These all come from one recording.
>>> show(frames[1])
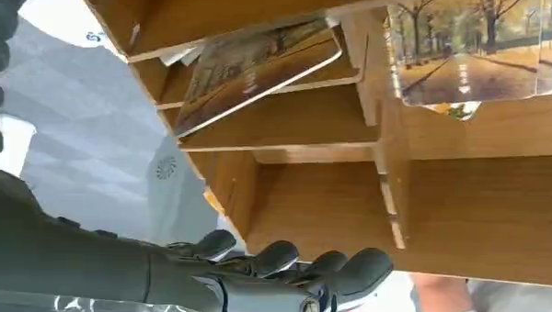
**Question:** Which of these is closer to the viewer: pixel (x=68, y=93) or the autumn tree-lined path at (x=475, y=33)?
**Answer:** autumn tree-lined path at (x=475, y=33)

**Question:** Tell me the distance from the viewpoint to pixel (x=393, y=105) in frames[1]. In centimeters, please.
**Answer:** 18.3

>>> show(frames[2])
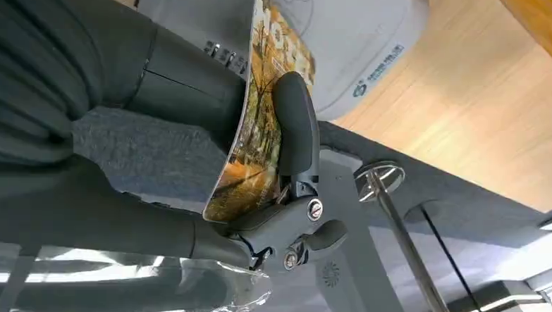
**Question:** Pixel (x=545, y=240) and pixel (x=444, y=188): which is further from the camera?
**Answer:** pixel (x=545, y=240)

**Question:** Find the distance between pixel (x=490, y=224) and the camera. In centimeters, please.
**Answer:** 254.6

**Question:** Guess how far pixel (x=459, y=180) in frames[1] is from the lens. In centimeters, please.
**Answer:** 20.3

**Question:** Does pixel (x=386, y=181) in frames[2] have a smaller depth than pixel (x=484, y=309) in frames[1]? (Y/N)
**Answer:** N

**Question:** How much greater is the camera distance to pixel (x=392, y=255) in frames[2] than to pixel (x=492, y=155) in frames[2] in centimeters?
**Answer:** 216.2

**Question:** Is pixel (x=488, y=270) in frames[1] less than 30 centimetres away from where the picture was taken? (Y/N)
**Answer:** Y

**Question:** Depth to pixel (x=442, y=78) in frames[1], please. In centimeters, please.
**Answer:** 18.0

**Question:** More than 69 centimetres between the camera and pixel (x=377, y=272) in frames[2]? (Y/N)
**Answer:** Y

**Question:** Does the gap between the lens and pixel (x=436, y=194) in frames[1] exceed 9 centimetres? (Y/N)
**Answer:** Y

